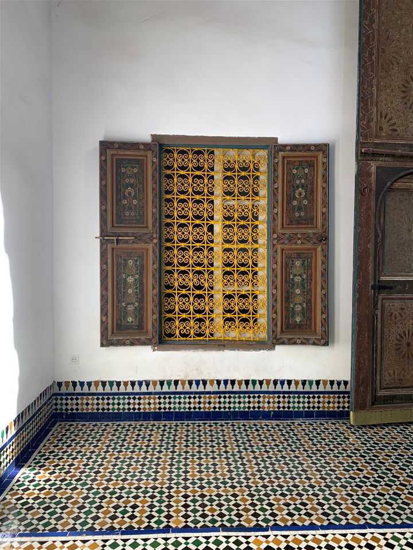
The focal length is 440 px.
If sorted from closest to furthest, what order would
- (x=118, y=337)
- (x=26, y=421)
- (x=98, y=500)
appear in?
(x=98, y=500) < (x=26, y=421) < (x=118, y=337)

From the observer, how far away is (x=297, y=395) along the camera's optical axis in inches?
123

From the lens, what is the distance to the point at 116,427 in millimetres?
2975

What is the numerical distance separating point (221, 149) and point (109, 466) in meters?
2.13

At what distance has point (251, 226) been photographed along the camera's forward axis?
10.3 feet

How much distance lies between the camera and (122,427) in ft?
9.73

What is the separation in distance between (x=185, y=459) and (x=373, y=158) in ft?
7.37

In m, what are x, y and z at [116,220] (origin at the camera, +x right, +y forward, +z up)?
(-0.61, 3.00, 0.37)

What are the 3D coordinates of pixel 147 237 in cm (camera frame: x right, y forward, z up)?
(-40, 301, 25)

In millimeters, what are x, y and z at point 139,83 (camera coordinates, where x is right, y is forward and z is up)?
(-456, 3031, 1308)

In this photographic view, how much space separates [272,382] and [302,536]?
1.35 meters

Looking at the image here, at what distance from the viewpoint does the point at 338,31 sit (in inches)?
121

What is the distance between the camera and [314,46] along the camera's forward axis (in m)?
3.07

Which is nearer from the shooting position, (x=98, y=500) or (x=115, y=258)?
(x=98, y=500)

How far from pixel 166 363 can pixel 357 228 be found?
1.60 m

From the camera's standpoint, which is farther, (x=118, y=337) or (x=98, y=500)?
(x=118, y=337)

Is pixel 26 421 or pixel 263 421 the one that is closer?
pixel 26 421

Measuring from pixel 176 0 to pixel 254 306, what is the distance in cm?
216

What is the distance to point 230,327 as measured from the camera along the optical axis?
3.15m

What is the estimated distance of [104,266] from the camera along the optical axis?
3.02 meters

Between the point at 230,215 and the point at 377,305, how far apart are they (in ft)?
3.86

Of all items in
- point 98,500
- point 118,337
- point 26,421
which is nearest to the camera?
point 98,500

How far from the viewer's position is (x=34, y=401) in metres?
2.67
